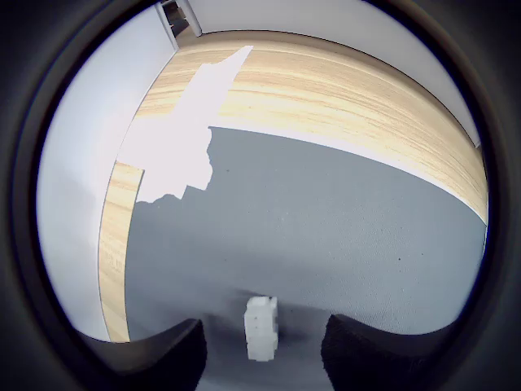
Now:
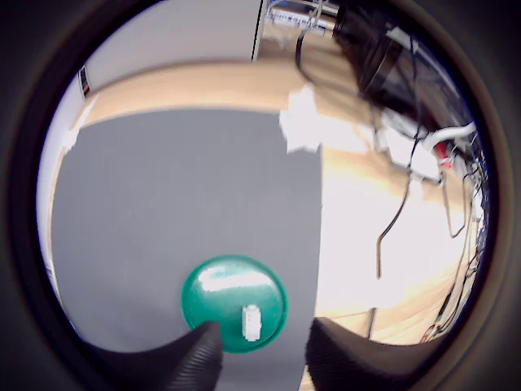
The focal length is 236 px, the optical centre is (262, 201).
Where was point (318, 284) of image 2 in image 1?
out of view
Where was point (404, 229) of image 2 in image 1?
out of view
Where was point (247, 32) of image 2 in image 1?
out of view
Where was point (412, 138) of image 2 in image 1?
out of view
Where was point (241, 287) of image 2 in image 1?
out of view
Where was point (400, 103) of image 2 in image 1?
out of view
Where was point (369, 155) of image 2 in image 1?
out of view
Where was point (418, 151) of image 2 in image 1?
out of view
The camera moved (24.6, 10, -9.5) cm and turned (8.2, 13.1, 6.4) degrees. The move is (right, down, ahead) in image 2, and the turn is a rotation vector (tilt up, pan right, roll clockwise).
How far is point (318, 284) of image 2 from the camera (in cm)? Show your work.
In image 1: out of view, so can't triangulate
Depth by eye ≈ 17.8 cm
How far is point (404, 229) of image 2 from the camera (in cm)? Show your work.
In image 1: out of view, so can't triangulate
Depth by eye ≈ 20.1 cm
